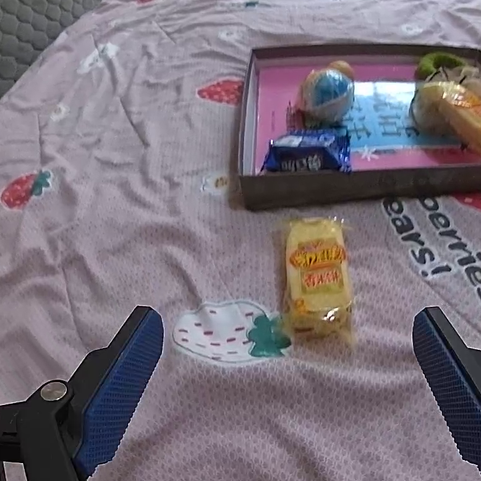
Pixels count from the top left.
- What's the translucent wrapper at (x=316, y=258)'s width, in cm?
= 3.9
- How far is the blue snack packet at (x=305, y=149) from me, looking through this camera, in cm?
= 29.5
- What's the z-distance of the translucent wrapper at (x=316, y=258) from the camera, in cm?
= 24.4
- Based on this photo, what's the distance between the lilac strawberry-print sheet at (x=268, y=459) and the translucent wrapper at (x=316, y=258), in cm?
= 12.8
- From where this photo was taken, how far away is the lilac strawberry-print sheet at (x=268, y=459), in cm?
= 17.4
